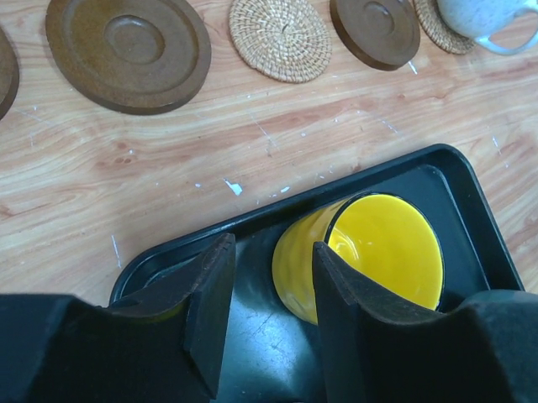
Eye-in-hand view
<question>Which direction, left or right as seen by the camera, moves the white cup at pixel (x=475, y=18) horizontally farther from the yellow cup at pixel (x=376, y=231)?</question>
<answer>Right.</answer>
<question>When the yellow cup at pixel (x=376, y=231) is dragged toward the photo's centre, which side of it leads, left or right?</question>
<answer>Left.</answer>
<question>From the camera's perspective, if the gripper moves sideways to knock the white cup at pixel (x=475, y=18) aside, is the gripper side closest to the white cup at pixel (x=475, y=18) its right or left?</question>
<answer>Right.</answer>
<question>With only the camera's flash as light, would the yellow cup at pixel (x=376, y=231) receive more flash light than the white cup at pixel (x=475, y=18)?</question>
<answer>Yes.</answer>
<question>If y coordinates were measured upward from the bottom edge of the photo, which of the white cup at pixel (x=475, y=18) or the yellow cup at pixel (x=376, y=231) would have the smaller y?</question>
<answer>The yellow cup.</answer>
<question>A graduated filter darkens the photo progressively toward its bottom edge. Which of the yellow cup at pixel (x=376, y=231) or the white cup at pixel (x=475, y=18) gets darkened more?</question>
<answer>The yellow cup.</answer>
